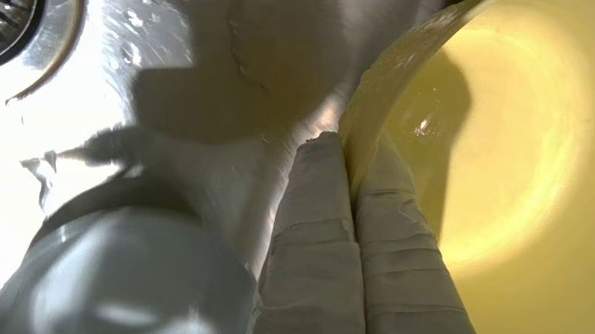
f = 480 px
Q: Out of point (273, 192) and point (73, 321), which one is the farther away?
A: point (273, 192)
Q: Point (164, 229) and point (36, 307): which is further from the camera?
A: point (164, 229)
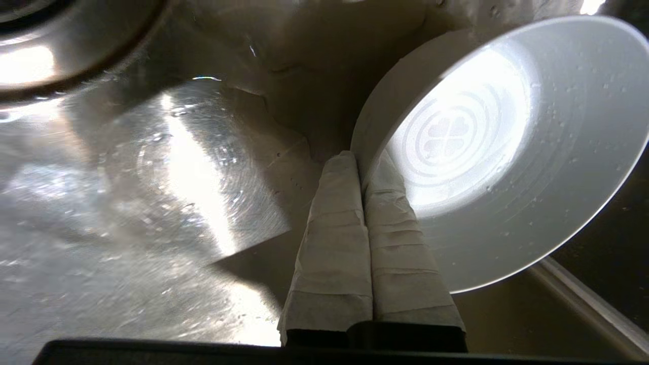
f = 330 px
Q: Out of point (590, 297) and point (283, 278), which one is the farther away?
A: point (590, 297)
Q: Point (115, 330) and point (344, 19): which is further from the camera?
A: point (115, 330)
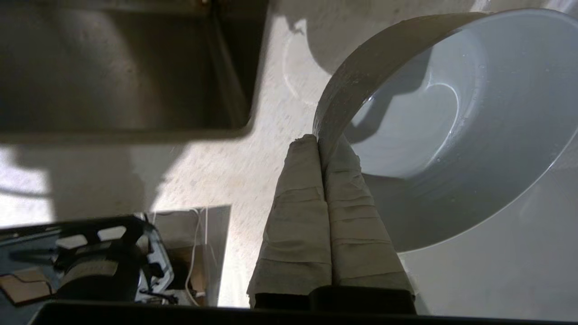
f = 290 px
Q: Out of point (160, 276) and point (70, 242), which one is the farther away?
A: point (160, 276)
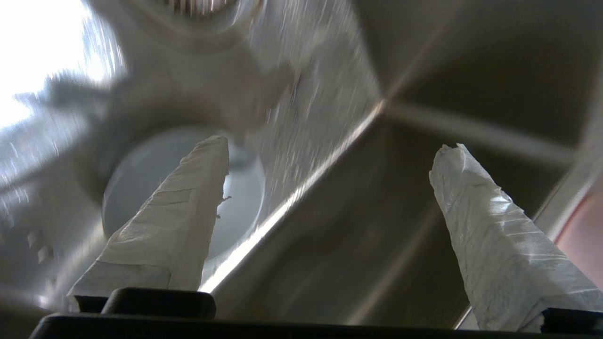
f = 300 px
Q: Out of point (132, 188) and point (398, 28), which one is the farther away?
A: point (398, 28)
